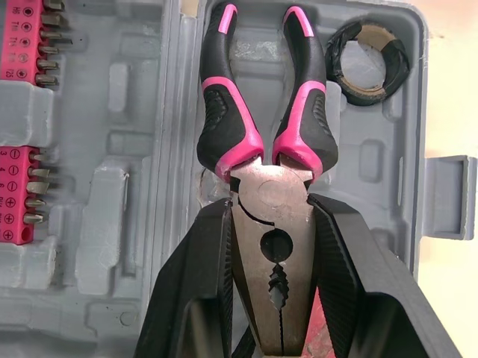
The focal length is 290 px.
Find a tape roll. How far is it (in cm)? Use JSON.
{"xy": [369, 33], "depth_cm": 15.6}
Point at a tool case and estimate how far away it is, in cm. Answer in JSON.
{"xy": [116, 128], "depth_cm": 15.4}
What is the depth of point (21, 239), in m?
0.14
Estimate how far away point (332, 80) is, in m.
0.15
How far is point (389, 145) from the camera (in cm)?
16.0
